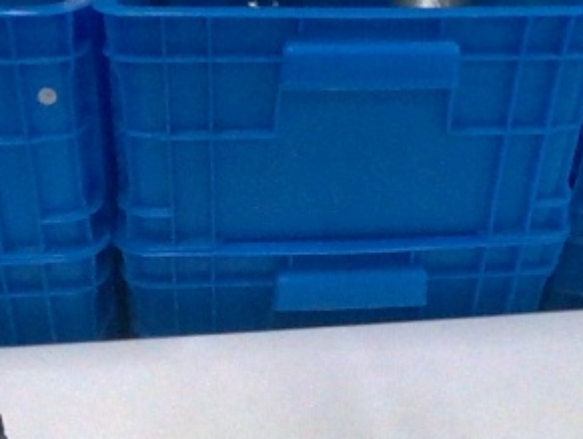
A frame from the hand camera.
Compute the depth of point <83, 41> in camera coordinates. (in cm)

46.7 centimeters

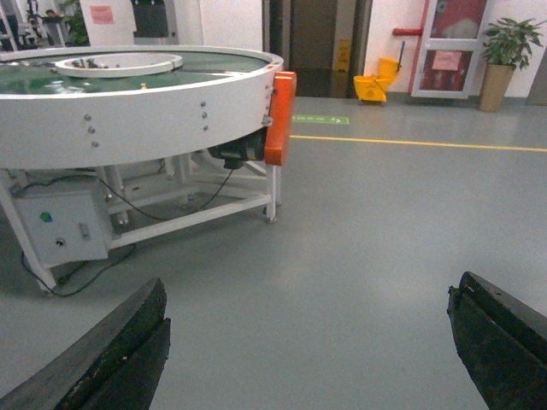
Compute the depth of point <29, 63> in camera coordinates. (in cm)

192.3 centimeters

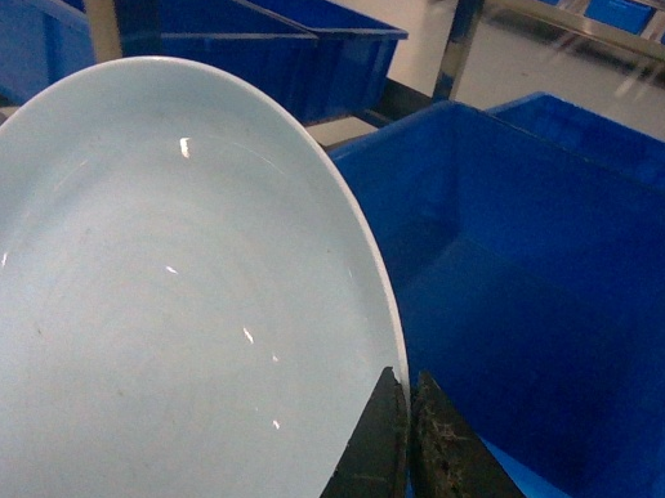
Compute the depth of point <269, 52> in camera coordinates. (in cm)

75.9 centimeters

